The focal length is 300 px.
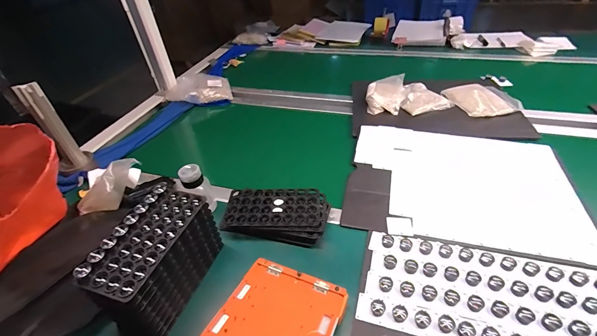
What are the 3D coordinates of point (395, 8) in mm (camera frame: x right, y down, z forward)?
(742, -1219, 2273)

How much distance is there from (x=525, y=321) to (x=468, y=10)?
7.502ft

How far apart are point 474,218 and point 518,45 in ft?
3.311

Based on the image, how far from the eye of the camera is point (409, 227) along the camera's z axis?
605 millimetres

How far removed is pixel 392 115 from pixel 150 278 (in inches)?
30.08

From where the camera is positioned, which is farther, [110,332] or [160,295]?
[110,332]

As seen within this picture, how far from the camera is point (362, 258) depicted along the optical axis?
556mm

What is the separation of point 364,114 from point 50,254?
84.4 cm

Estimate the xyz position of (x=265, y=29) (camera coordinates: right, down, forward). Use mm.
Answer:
(-178, -755, 1625)

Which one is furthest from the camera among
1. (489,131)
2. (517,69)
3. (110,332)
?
(517,69)

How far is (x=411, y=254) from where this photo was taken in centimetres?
55.2

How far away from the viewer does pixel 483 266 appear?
52.0 cm

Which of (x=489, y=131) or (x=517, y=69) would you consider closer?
(x=489, y=131)

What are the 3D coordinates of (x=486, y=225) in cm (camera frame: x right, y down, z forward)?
(37.4, 11.5, 59.2)

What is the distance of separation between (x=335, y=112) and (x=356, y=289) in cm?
60.4

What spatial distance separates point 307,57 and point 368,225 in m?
1.019

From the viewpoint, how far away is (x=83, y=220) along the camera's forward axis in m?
0.618

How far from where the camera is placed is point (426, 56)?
131.0 cm

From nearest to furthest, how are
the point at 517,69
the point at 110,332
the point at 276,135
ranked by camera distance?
the point at 110,332 → the point at 276,135 → the point at 517,69

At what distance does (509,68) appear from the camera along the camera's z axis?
1.231 metres

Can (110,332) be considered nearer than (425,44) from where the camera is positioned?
Yes

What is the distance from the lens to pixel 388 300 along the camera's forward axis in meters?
0.488

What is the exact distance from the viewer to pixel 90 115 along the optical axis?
1.356 m
